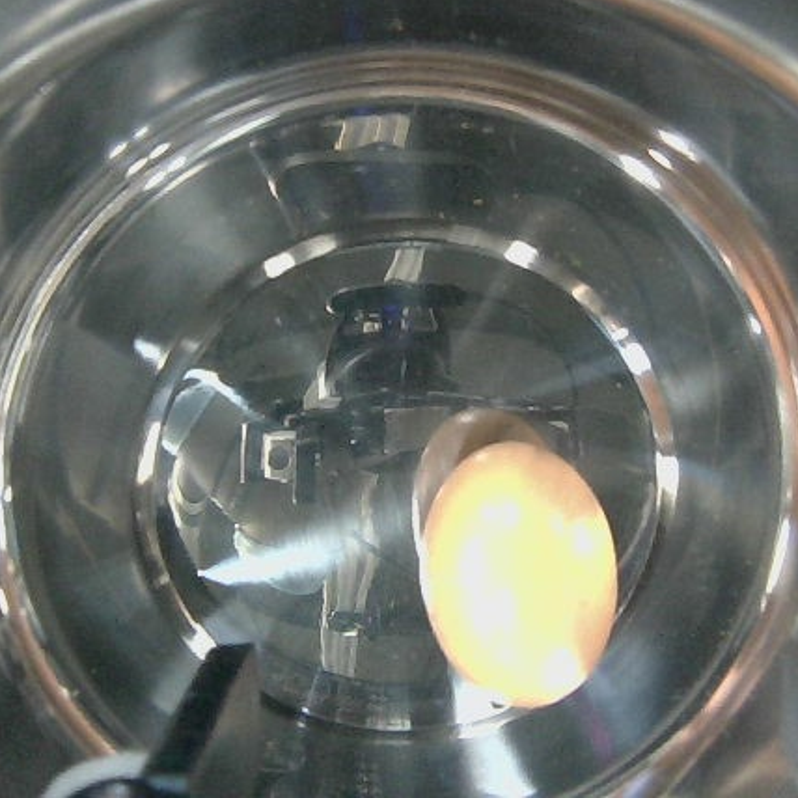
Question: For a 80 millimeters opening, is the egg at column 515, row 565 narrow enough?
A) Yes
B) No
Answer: A) Yes

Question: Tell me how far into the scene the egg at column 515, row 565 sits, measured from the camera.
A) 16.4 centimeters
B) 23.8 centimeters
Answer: A) 16.4 centimeters

